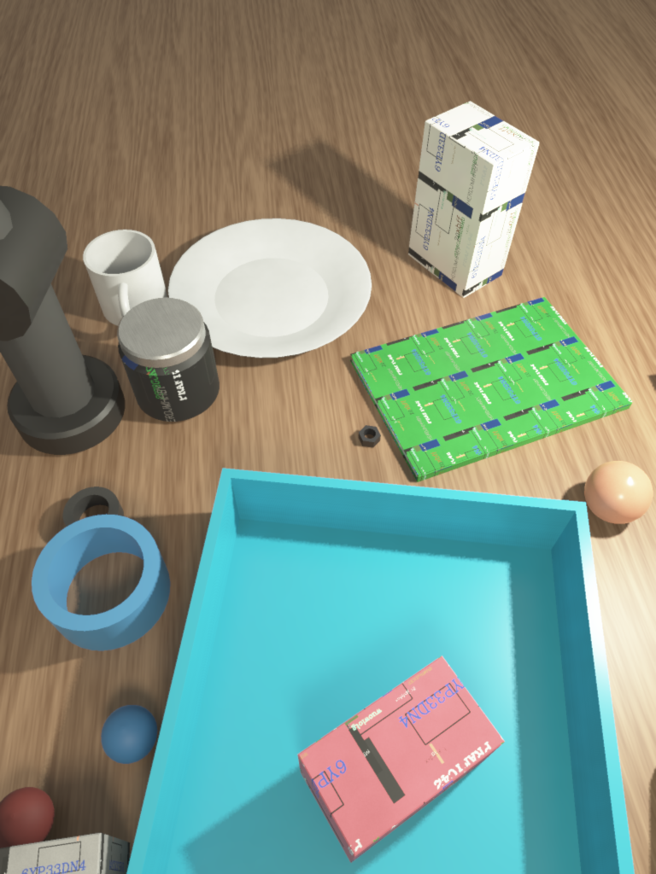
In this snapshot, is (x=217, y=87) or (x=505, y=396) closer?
(x=505, y=396)

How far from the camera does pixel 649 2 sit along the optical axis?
1.247m

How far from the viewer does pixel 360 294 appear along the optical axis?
760 millimetres

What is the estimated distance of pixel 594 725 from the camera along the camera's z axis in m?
0.457

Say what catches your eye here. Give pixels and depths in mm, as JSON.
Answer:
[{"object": "nut", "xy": [369, 431], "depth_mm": 669}]

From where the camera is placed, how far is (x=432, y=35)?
1168 millimetres

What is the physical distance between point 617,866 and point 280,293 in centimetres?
61.9

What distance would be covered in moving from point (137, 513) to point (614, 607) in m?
0.431

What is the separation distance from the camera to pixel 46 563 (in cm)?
53.8

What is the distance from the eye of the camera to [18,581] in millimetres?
580

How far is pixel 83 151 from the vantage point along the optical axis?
3.143ft

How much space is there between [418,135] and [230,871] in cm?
93.5

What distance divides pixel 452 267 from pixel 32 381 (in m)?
0.469

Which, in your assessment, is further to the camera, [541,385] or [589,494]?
[541,385]

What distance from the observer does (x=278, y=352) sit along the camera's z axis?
2.317 feet

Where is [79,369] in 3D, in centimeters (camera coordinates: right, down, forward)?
(-23.1, -6.3, 62.1)

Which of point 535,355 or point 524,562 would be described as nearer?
point 524,562

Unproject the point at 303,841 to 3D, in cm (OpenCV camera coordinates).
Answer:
(-1.7, 28.4, 46.7)
